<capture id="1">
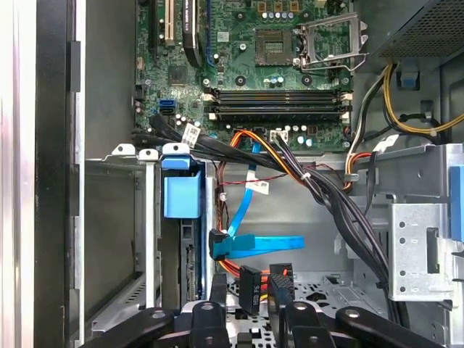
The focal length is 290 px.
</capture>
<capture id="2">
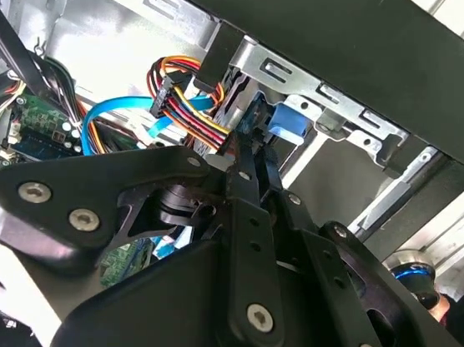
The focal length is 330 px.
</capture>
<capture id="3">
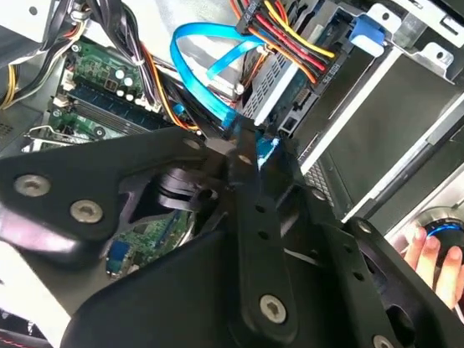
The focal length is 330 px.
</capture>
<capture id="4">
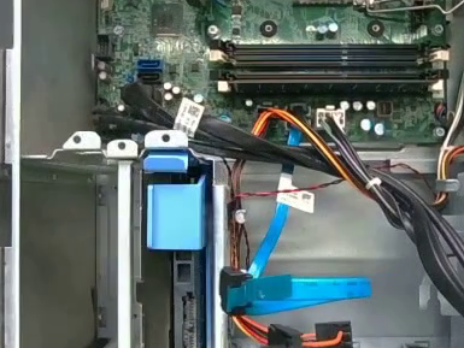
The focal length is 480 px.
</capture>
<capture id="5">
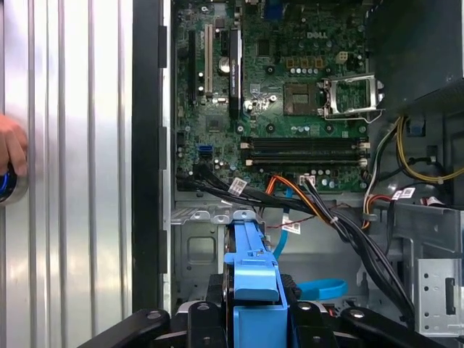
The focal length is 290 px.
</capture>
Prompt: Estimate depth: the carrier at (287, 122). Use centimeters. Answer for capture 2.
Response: Somewhere near 14.7cm.

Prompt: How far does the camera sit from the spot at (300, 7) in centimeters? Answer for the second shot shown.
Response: I'd estimate 11.0cm.

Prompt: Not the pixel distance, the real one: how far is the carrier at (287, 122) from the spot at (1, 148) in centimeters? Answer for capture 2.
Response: Roughly 27.5cm in a straight line.

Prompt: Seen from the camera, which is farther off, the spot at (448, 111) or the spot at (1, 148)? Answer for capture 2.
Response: Farther: the spot at (1, 148)

